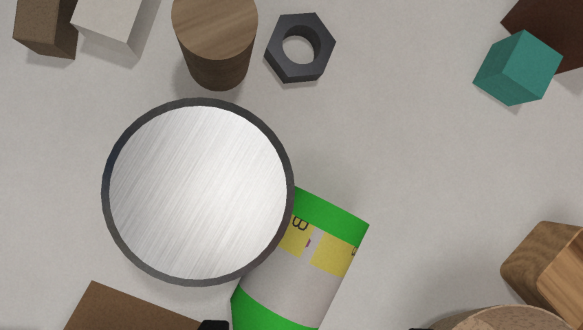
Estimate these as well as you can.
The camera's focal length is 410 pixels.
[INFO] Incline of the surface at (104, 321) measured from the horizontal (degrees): 29 deg
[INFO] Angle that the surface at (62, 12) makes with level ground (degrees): 90 deg
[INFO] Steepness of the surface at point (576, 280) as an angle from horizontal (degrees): 0 deg
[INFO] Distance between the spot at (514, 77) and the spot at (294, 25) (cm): 14.5 centimeters
